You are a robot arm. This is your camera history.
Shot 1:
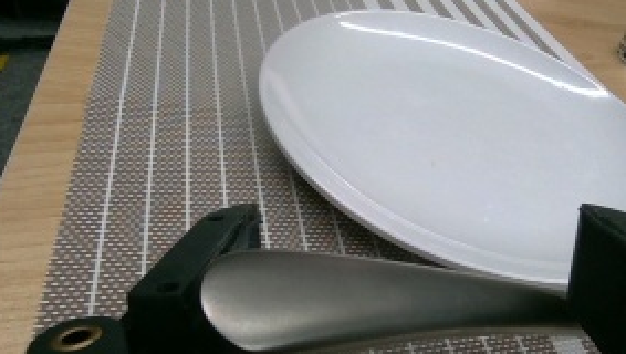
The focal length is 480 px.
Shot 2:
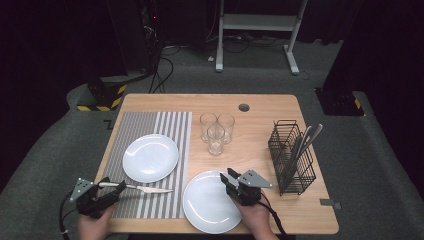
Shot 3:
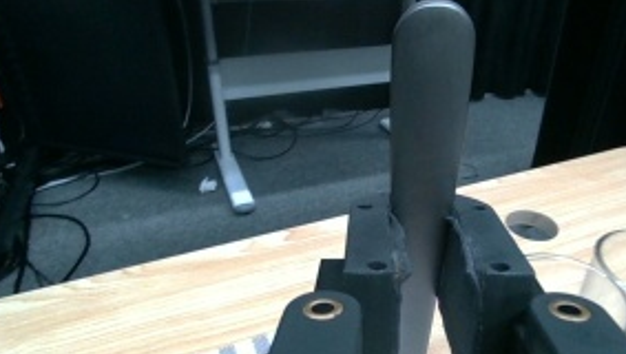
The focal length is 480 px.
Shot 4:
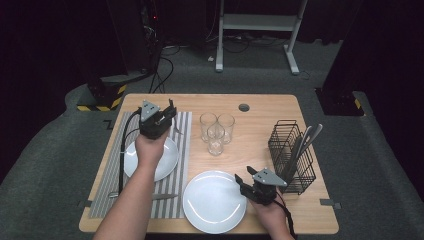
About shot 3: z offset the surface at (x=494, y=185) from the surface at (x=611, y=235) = 10.1 inches
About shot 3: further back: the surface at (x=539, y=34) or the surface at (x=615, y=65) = the surface at (x=539, y=34)
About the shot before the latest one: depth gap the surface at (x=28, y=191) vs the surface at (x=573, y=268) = 52.6 inches
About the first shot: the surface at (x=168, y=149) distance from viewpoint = 7.7 inches
